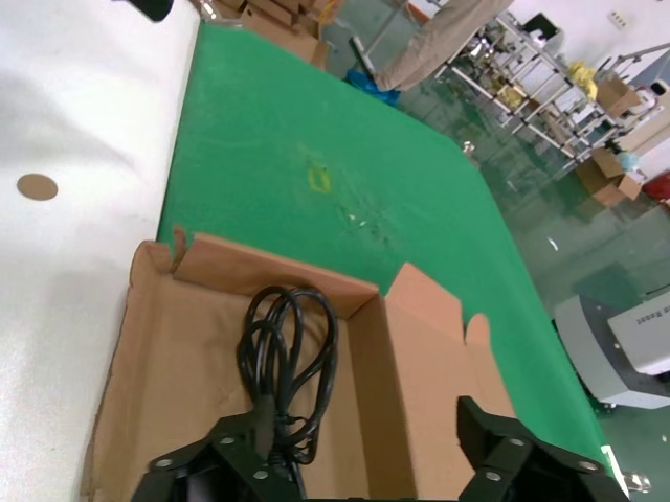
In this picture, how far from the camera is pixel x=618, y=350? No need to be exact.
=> 197 cm.
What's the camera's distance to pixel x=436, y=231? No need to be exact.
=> 62 cm.
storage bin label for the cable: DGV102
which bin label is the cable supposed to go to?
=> the cable should go to the bin labeled DGV102.
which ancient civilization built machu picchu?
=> machu picchu was built by the inca.
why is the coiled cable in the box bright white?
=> it isn't white, the coiled cable is black.
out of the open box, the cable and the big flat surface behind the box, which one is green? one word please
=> surface
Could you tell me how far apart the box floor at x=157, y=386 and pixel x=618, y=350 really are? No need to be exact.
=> 229 cm.
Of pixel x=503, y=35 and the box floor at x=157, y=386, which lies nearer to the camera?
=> The box floor at x=157, y=386.
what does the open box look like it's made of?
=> it looks like it's made of brown cardboard.
